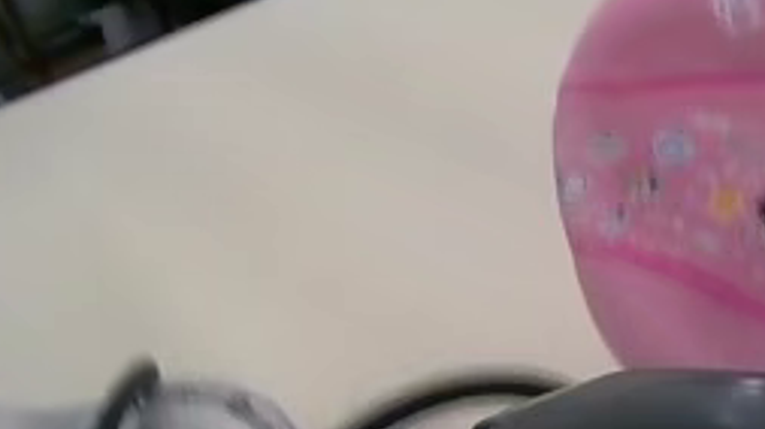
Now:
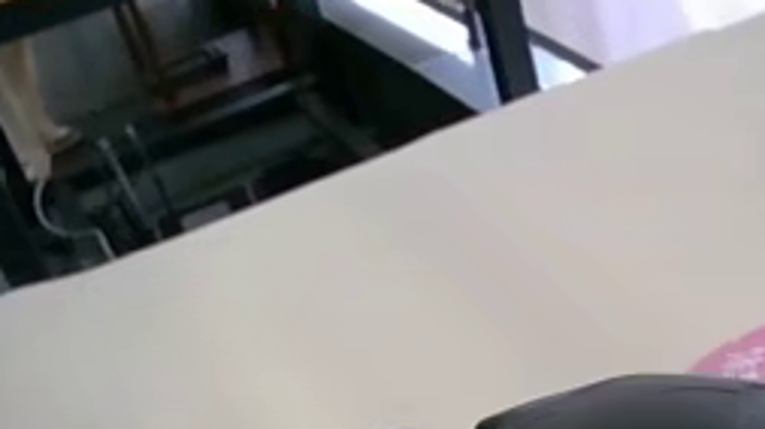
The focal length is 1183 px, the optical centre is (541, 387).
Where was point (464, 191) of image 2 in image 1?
[353, 17]
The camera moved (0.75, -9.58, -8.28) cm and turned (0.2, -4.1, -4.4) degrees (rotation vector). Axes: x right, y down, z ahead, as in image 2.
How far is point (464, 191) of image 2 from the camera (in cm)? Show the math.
In image 1: (353, 17)
Lens distortion: small
Corrected for the turn = (353, 17) rotated by (-0.2, 4.1, 4.4) degrees = (467, 14)
Parallax in y = 14 - 191 = -177 px
Pixels from centre = 14 - 387 = -373 px
Depth = (focal length × move down - pixels from centre × move ahead) / parallax = (1183 × (-9.58) - (-373) × (-8.28)) / (-177) = (-11333.14 - 3088.44) / (-177) = -14421.58 / (-177) = 81.5 cm
